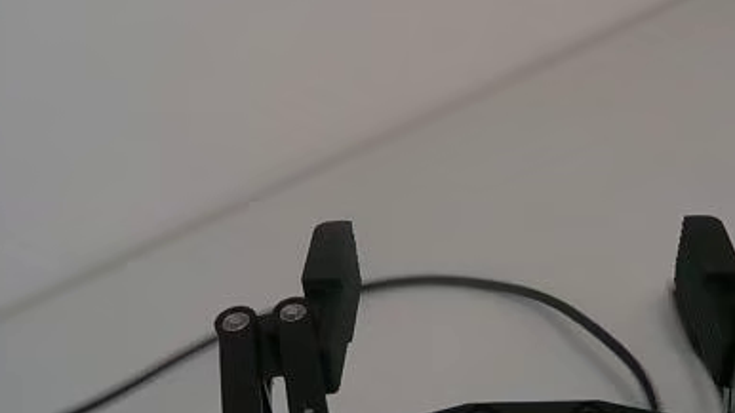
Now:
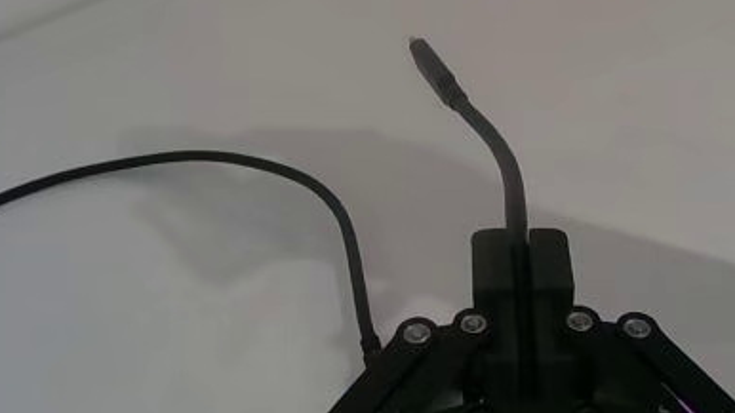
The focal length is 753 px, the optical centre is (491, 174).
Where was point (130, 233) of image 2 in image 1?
[486, 343]
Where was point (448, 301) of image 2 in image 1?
out of view
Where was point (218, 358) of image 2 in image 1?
out of view
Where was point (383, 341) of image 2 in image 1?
out of view
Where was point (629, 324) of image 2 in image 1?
on the gripper
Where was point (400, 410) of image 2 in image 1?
on the gripper
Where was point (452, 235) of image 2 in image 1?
out of view
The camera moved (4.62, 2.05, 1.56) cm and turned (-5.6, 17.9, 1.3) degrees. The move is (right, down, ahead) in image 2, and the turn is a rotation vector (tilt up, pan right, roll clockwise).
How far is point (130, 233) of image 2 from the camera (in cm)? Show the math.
In image 1: (486, 343)
Lens distortion: small
Without the rotation = (486, 343) rotated by (5.6, -17.9, -1.3) degrees = (248, 276)
Parallax in x = 248 - 130 = 118 px
Pixels from centre = 248 - 491 = -243 px
Depth = (focal length × move right - pixels from centre × move ahead) / parallax = (753 × 4.62 - (-243) × 1.56) / 118 = (3478.86 - (-379.08)) / 118 = 3857.94 / 118 = 32.7 cm
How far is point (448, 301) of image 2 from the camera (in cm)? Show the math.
In image 1: out of view, so can't triangulate
Depth ≈ 28.1 cm
